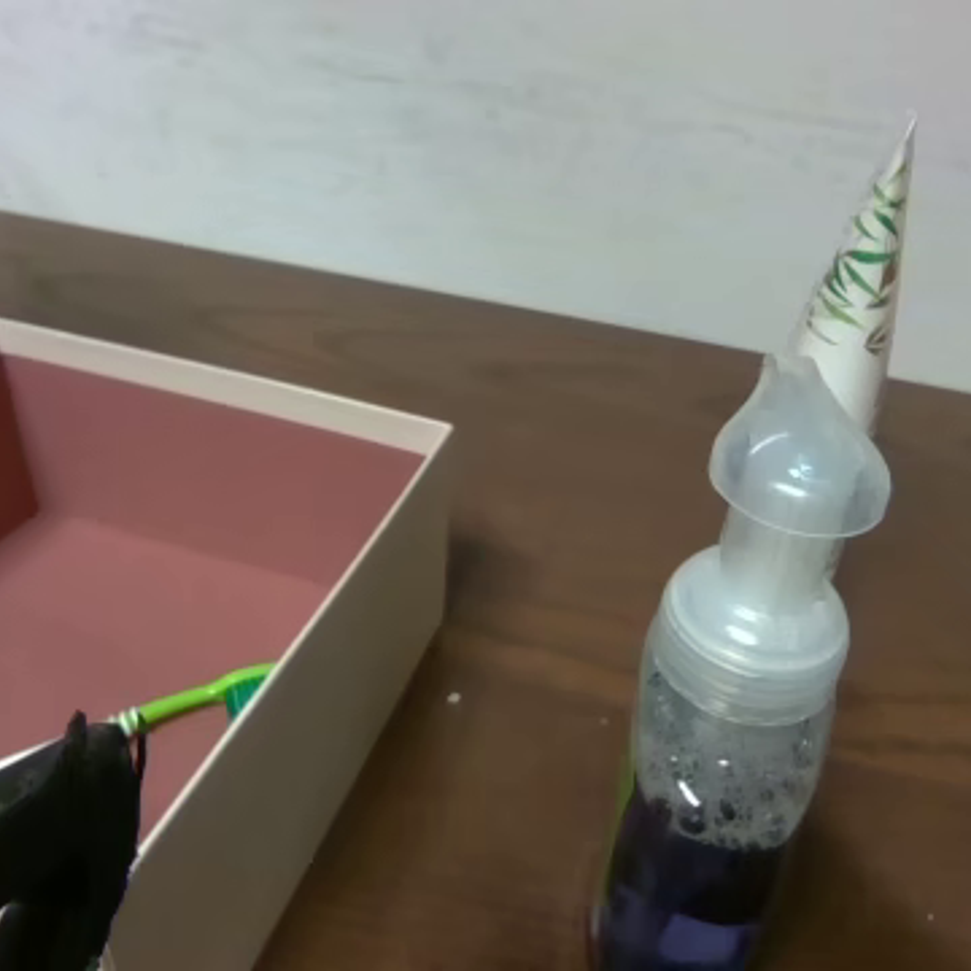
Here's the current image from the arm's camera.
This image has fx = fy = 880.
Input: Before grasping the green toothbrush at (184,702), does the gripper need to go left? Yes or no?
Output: Yes.
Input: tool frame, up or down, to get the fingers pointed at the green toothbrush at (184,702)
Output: You'd move down.
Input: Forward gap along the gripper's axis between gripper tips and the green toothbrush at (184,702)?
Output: The green toothbrush at (184,702): 0.169 meters.
